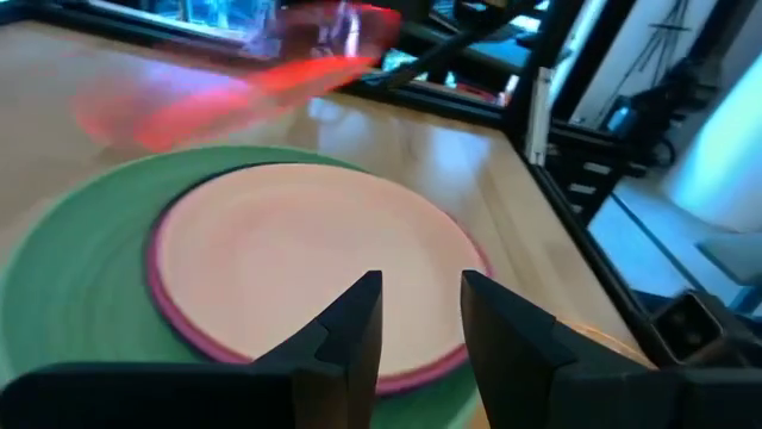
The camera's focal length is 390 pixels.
Which way should I jog the tool to line it up with the pink-red plate at (270,237), left or right?
A: left
B: right
=> A
What's the z-distance of the wide green plate at (101,221) from the camera?
A: 10.6 cm
B: 22.3 cm
C: 15.4 cm
D: 32.4 cm
=> B
Left or right of the gripper: the wide green plate at (101,221)?
A: left
B: right
=> A
How far is the pink-red plate at (270,237) beyond where the jaws currently end, along the gripper axis?
A: 13.2 cm
B: 6.2 cm
=> A
